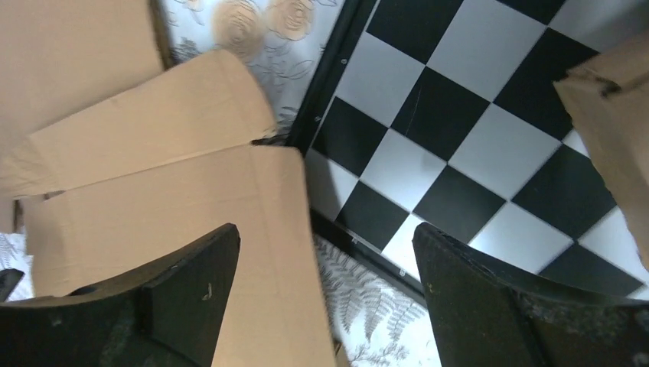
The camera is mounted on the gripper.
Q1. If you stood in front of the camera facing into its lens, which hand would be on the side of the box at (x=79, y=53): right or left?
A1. right

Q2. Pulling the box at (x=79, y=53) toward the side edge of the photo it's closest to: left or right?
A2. left

